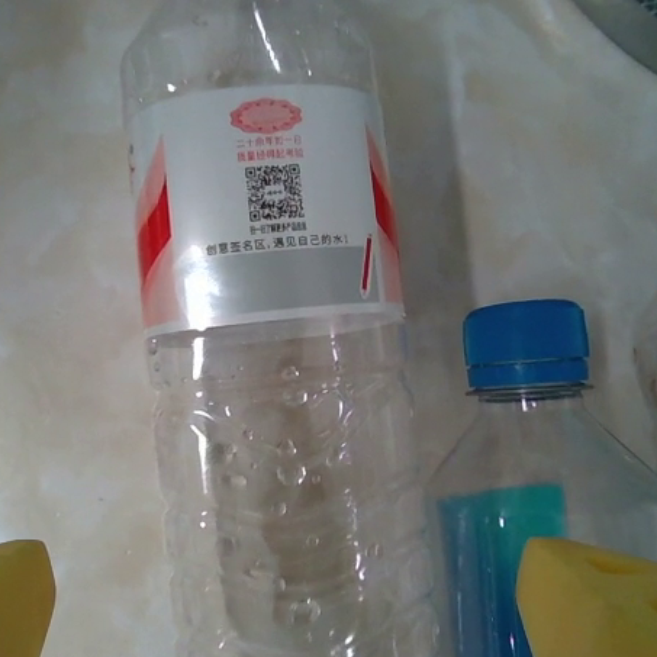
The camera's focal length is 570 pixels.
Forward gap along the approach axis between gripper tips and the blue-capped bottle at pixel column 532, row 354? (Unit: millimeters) 56
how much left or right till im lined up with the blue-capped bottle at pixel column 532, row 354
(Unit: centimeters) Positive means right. +6.0
